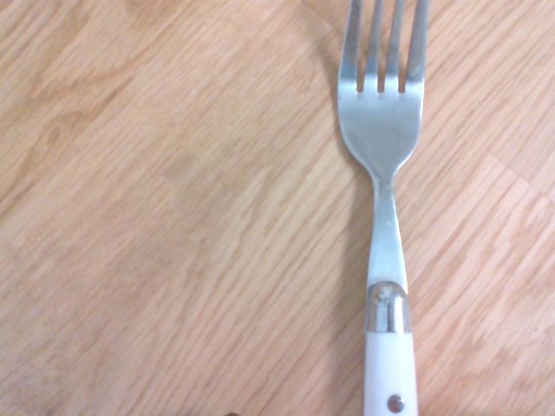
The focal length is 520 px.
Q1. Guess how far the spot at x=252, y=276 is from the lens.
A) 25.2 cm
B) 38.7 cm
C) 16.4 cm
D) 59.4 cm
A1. C)

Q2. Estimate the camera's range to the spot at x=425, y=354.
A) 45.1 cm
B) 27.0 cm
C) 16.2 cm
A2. C)

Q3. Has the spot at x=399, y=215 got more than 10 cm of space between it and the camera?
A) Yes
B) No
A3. A)

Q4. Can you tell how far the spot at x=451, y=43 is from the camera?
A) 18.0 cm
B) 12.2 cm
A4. A)

